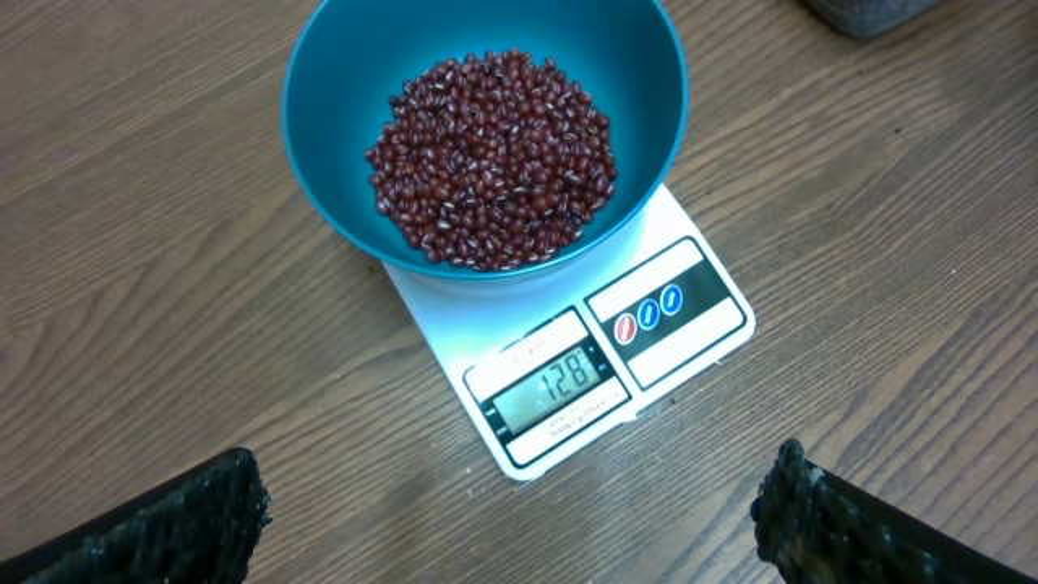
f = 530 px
Down or up in the picture: which way must the scale seen at column 568, row 343 go to end up at the blue bowl seen at column 373, row 41?
Up
Based on the photo, is the display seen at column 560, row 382 too wide to grip with fingers that open to 50mm? (Y/N)
N
Which way, left or right, should the scale seen at column 568, row 343 be dragged across the image to reach the blue bowl seen at column 373, row 41?
Left
Taking the display as the reference point, is the blue bowl seen at column 373, row 41 to the right or to the left in the picture?
Left
Hey, in this wrist-cam shot, is the blue bowl seen at column 373, row 41 down or up from the display?
Up
